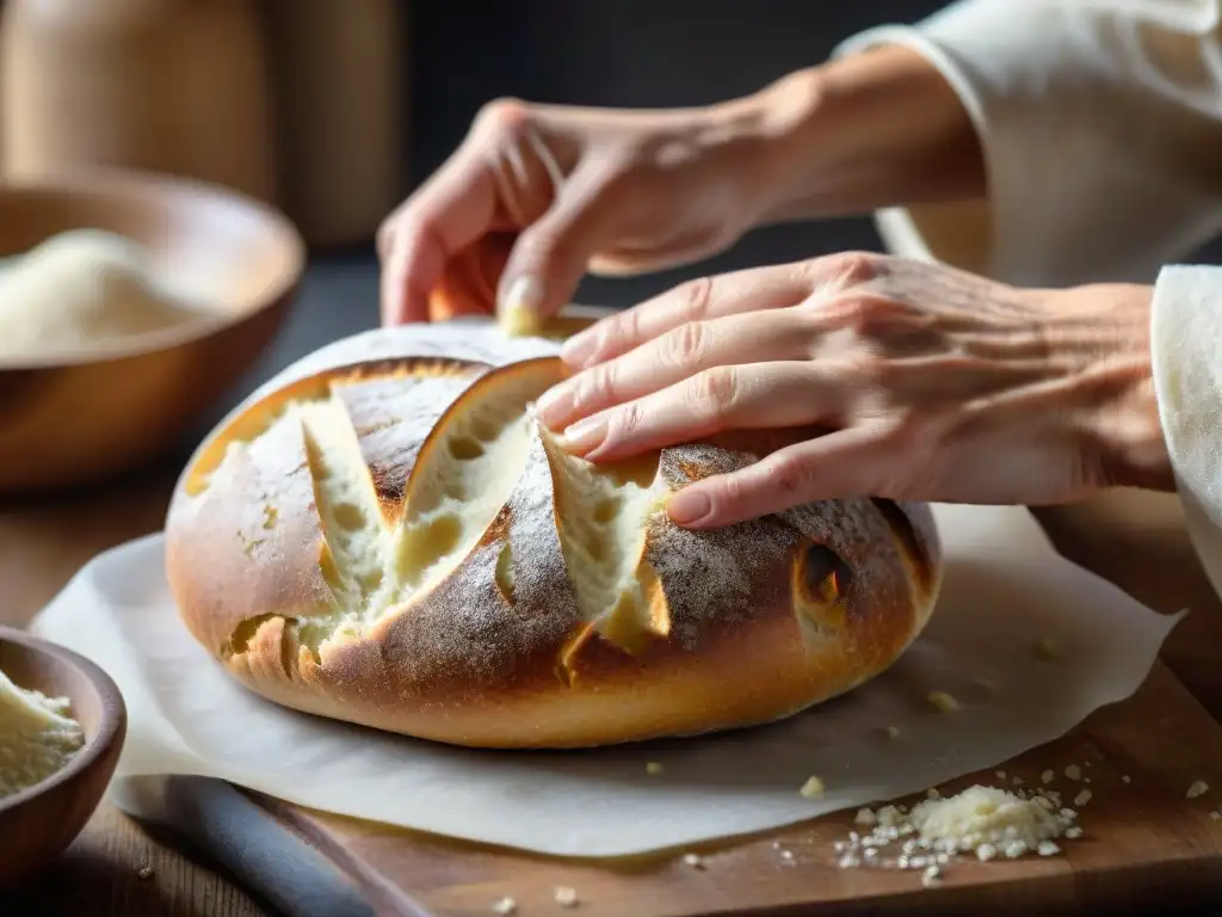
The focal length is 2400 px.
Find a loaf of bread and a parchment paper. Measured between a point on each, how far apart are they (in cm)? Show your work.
Loaf of bread: at (514, 561), depth ≈ 66.9 cm
Parchment paper: at (616, 780), depth ≈ 67.1 cm
Difference across the image ≈ 6.8 cm
Depth difference = 67.1 - 66.9 = 0.2 cm
Total distance = √(difference across the image² + depth difference²) = √(6.8² + 0.2²) = 6.8 cm
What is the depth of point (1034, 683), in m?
0.72
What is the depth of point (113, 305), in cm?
90.1
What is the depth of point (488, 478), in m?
0.70
